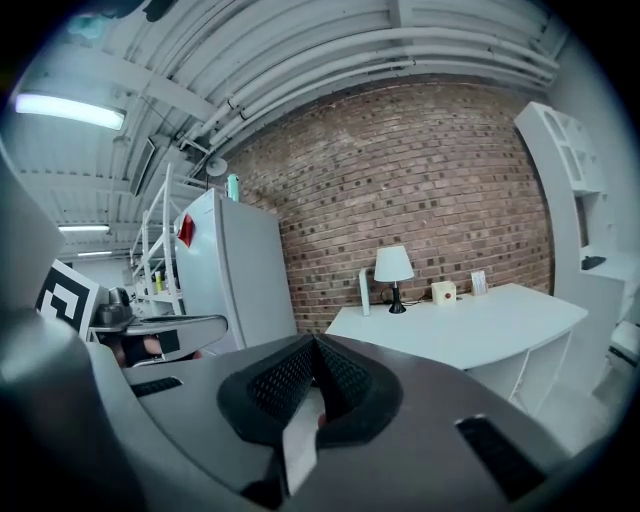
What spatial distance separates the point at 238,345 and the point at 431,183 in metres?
1.287

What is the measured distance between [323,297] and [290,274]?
28.7 cm

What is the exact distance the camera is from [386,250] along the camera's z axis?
673 millimetres

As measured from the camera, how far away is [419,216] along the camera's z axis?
0.750 metres

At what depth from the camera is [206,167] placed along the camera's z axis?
71.8 centimetres

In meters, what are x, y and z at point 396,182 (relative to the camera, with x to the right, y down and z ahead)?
(0.456, -0.448, 0.777)

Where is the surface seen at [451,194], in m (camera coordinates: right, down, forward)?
(0.762, -0.369, 0.666)

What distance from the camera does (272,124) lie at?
1045 mm

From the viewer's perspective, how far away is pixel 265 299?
2.552 feet

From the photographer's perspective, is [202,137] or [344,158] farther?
[202,137]

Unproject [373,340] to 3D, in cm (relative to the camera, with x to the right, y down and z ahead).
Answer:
(20.6, 31.0, 51.4)

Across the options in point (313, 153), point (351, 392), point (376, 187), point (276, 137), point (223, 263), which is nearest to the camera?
point (351, 392)

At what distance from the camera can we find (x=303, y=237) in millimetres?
1012

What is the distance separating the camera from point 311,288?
3.334 feet

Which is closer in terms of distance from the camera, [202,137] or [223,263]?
[223,263]

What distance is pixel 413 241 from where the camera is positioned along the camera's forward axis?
2.538 ft

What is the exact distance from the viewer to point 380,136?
77.4cm

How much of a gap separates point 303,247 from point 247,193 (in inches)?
28.38

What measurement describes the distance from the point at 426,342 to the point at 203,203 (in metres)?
1.033

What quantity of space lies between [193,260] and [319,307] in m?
0.797

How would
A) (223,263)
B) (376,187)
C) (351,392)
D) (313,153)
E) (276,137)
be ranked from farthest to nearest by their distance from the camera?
(276,137) > (313,153) > (376,187) > (223,263) > (351,392)

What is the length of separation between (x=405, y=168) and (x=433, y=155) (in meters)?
0.208

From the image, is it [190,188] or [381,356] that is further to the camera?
[190,188]
